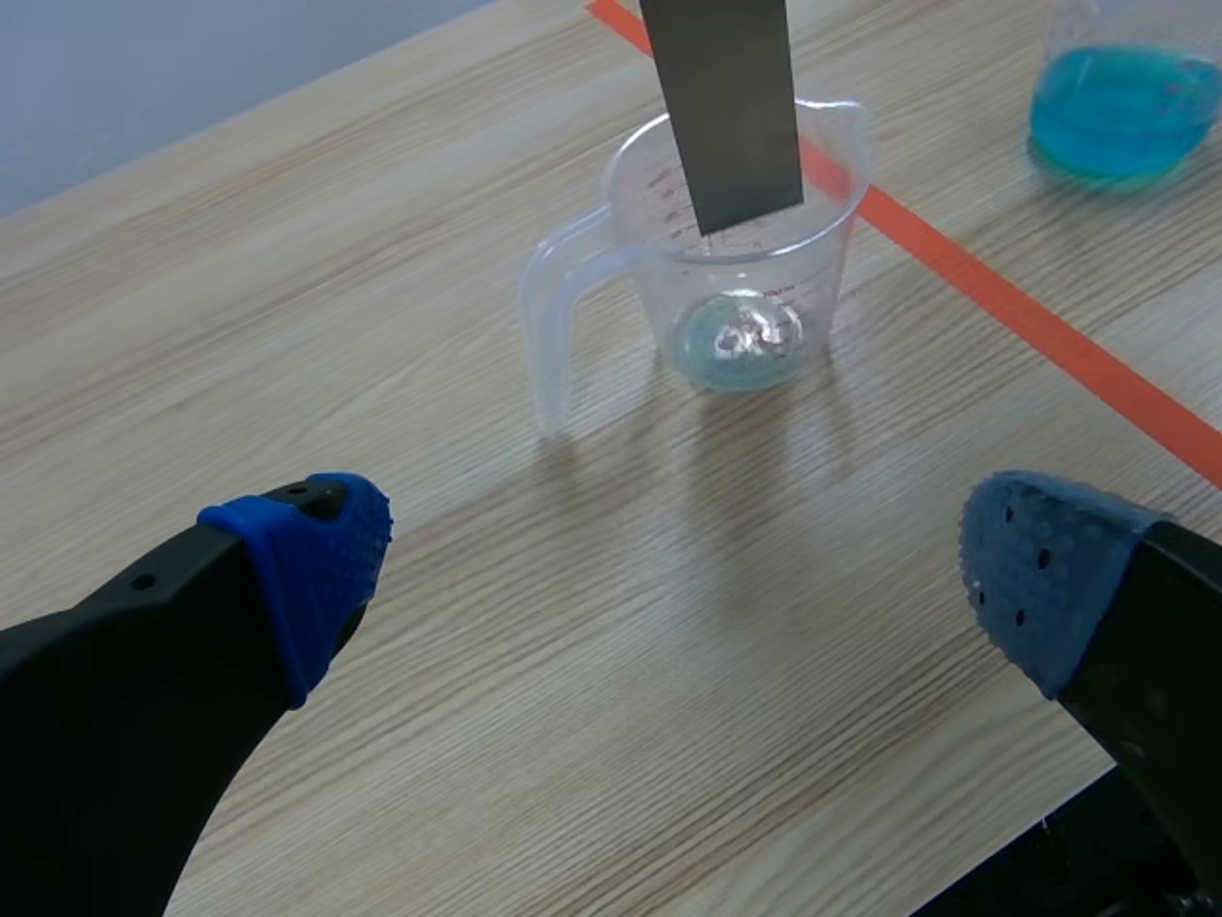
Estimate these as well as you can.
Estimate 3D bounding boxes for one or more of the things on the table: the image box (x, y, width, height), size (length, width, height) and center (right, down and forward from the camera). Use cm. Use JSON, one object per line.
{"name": "clear plastic measuring cup", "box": [521, 101, 348, 333], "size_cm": [12.9, 8.5, 8.8], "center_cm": [3.2, -7.3, 29.9]}

